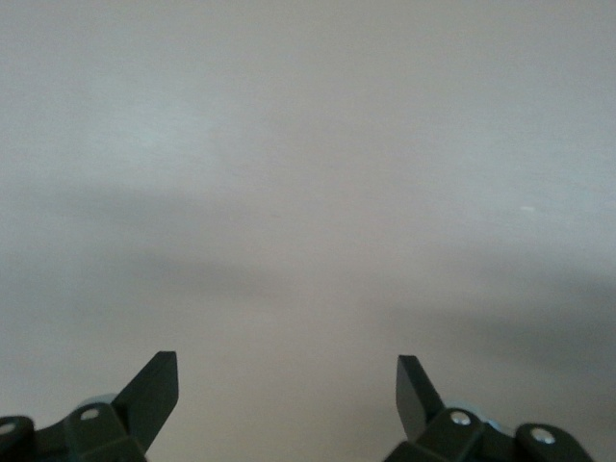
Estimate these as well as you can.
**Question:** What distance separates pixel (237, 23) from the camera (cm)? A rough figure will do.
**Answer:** 38 centimeters

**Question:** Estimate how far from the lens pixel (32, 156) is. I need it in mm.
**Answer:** 421 millimeters

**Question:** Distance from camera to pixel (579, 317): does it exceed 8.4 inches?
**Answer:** yes

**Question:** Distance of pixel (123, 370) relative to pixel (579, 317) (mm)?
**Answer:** 502 millimeters

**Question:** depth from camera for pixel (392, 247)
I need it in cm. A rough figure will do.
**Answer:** 39 centimeters

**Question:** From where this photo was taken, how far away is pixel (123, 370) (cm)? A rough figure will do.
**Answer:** 44 centimeters

